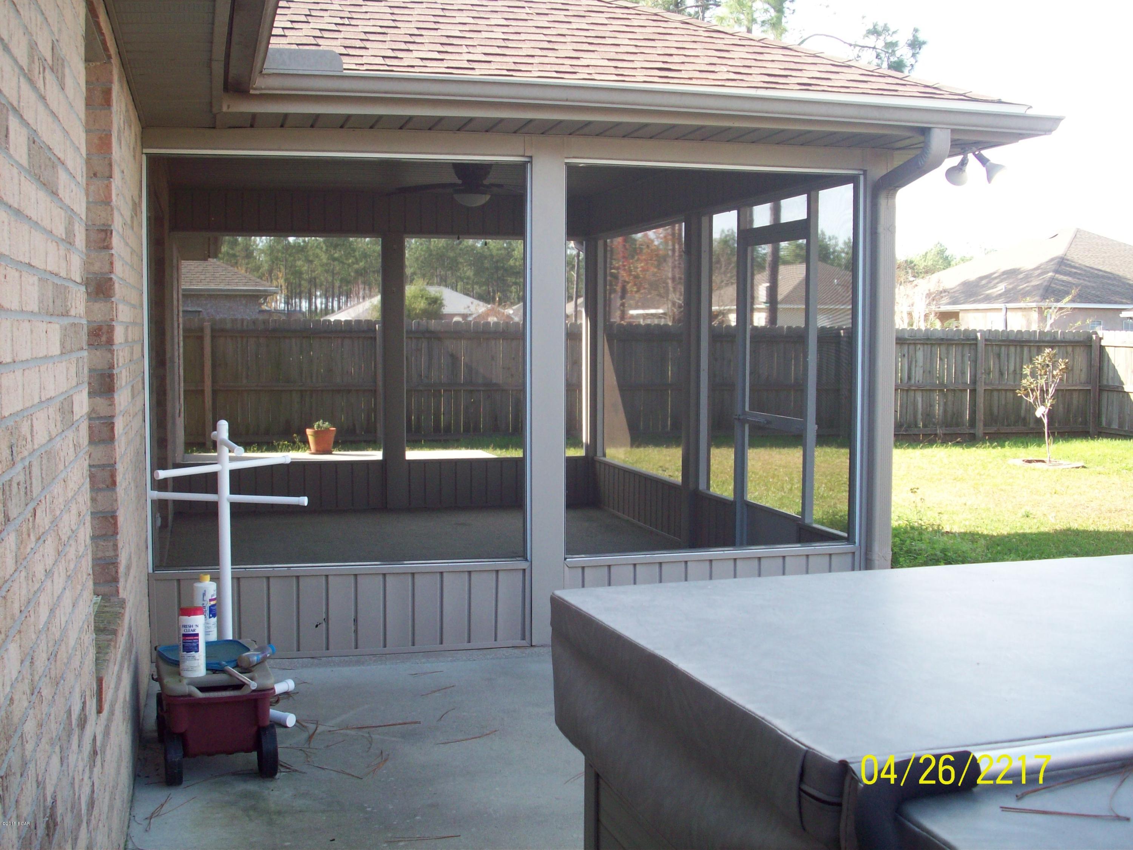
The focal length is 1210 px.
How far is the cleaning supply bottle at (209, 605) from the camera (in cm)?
431.7
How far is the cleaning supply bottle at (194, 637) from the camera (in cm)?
415.0
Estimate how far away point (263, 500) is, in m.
4.77
